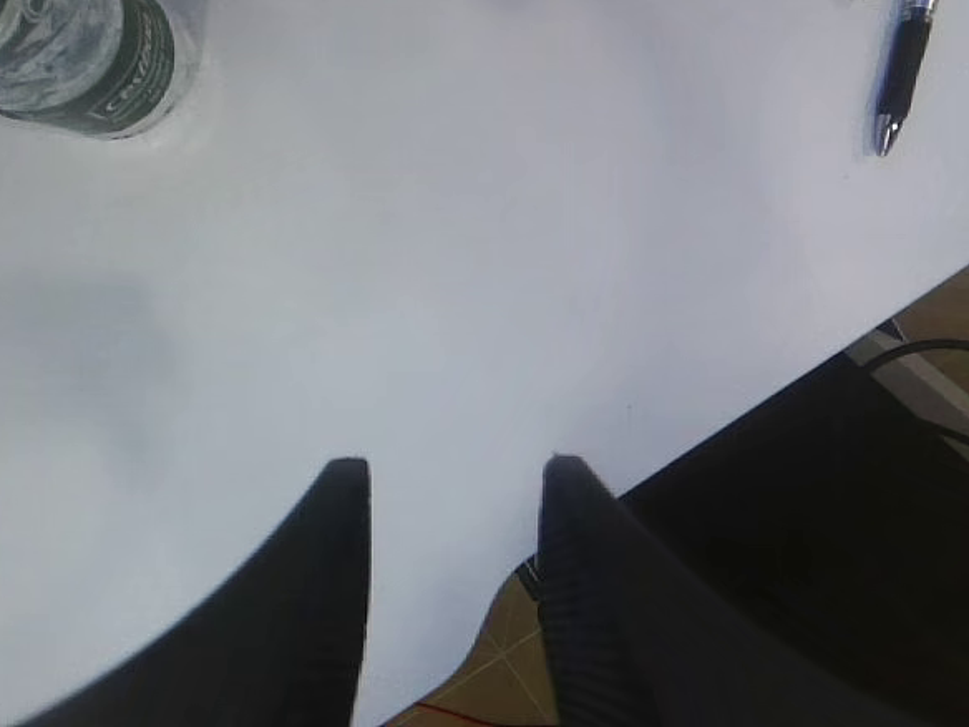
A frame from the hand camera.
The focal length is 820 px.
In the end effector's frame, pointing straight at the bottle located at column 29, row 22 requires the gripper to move up.
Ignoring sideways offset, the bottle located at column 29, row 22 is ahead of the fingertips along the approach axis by 0.123 m.
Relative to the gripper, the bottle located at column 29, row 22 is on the left.
